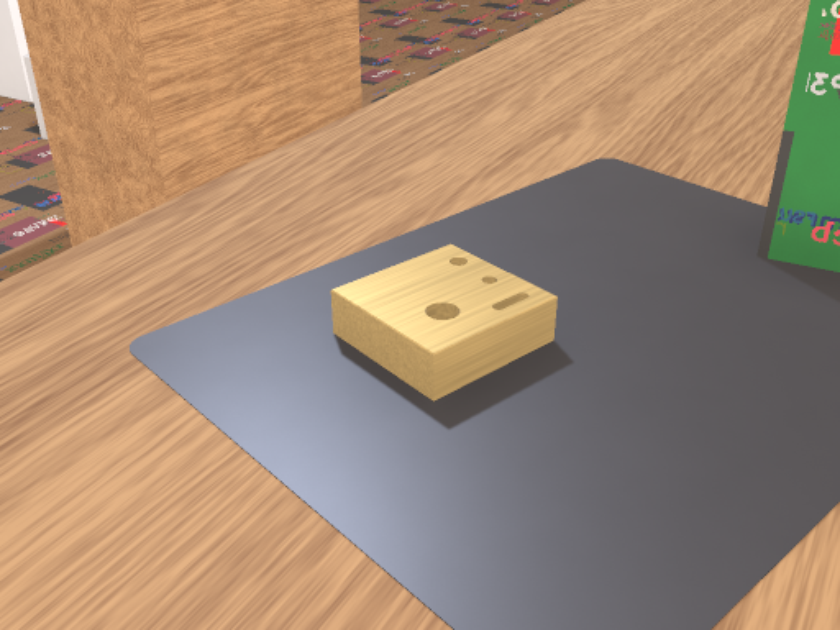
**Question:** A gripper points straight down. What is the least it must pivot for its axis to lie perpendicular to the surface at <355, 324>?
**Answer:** 90 degrees

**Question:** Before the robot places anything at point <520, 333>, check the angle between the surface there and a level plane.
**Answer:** 90 degrees

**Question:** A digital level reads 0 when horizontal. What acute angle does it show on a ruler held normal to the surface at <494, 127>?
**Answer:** 90 degrees

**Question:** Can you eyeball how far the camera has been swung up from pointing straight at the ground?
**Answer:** 60 degrees

